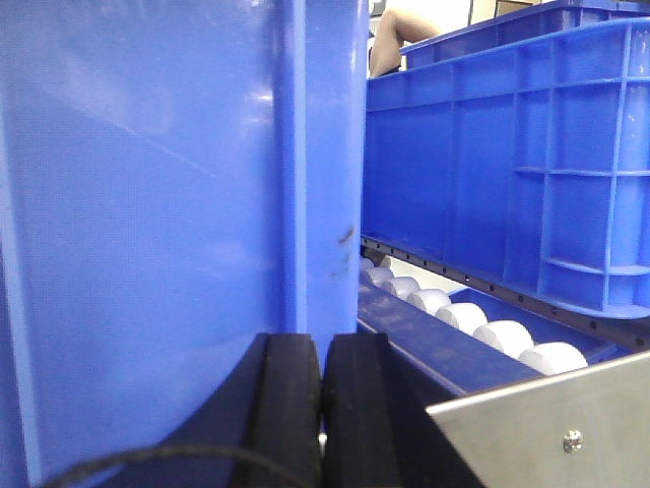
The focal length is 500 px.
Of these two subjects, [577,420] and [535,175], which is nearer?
[577,420]

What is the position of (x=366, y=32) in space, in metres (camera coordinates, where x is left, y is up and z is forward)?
(-0.020, 0.074, 0.197)

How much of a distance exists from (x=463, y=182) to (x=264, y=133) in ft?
0.780

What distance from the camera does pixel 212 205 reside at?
0.608 feet

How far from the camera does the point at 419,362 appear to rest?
10.50 inches

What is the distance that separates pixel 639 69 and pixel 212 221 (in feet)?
0.743

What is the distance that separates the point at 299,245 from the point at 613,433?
0.529 ft

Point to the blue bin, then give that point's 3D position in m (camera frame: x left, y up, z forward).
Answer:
[153,203], at (0.057, 0.006, 0.176)

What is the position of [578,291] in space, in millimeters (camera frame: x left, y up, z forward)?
(-159, -42, 302)

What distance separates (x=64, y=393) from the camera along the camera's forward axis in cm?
18.1

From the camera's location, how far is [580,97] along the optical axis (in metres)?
0.285

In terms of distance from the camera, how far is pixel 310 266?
208 millimetres

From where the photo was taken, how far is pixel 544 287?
32.2cm

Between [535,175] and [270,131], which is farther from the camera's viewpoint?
[535,175]

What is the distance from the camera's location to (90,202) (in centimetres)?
16.9

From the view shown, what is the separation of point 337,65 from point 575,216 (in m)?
0.188

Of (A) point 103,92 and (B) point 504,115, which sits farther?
(B) point 504,115

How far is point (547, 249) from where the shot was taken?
0.318 meters
